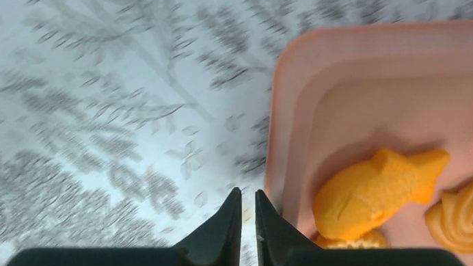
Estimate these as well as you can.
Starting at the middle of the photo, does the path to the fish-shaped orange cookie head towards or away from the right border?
towards
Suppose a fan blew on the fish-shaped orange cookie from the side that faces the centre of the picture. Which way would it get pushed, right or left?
right
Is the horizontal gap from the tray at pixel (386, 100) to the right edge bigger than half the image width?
no
